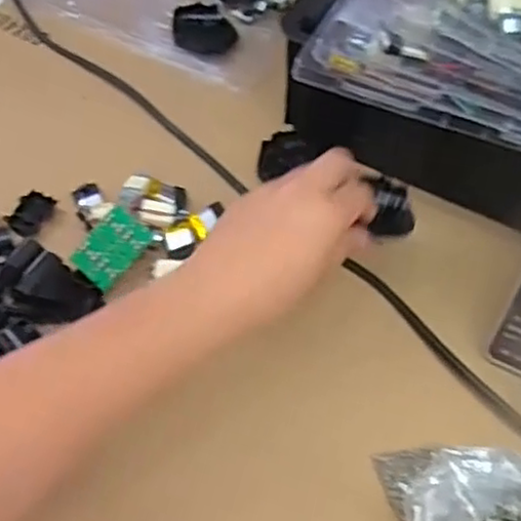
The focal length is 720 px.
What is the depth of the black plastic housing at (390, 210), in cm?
46.8
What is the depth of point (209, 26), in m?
0.650
